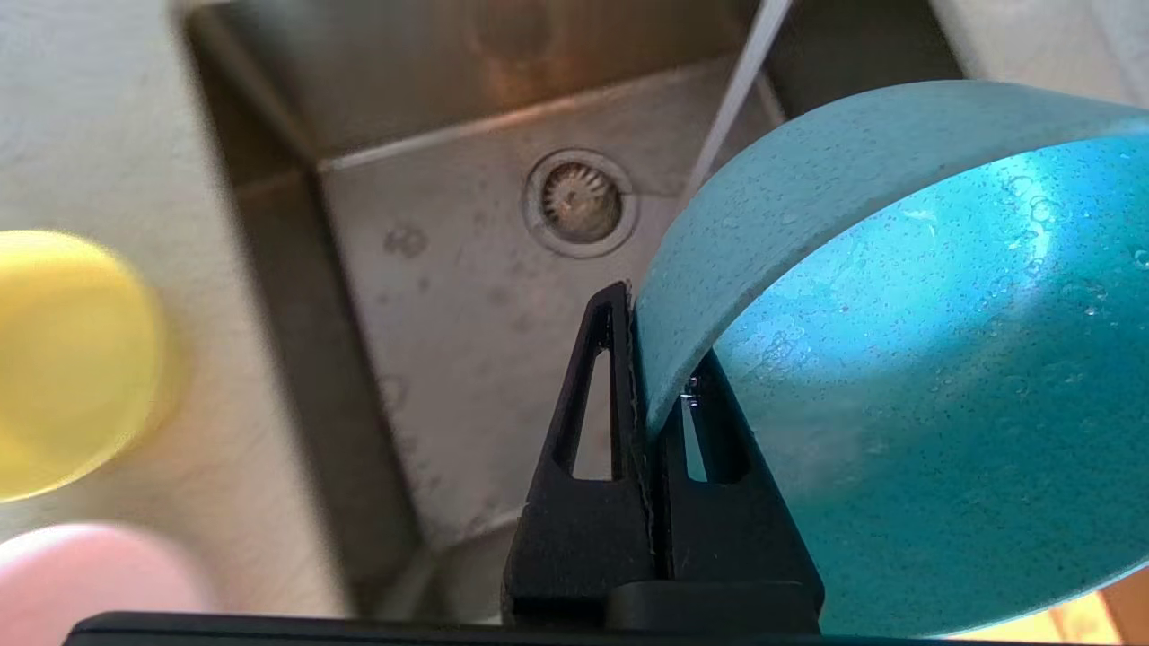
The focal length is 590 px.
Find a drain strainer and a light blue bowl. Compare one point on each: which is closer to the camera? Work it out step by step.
Drain strainer: at (580, 209), depth ≈ 61.4 cm
Light blue bowl: at (935, 353), depth ≈ 15.0 cm
Depths: 15.0 < 61.4
Closer: light blue bowl
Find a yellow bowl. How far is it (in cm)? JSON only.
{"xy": [90, 371], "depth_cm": 30.6}
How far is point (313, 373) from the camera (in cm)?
37.0
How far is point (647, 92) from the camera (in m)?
0.64
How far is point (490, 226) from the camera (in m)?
0.60
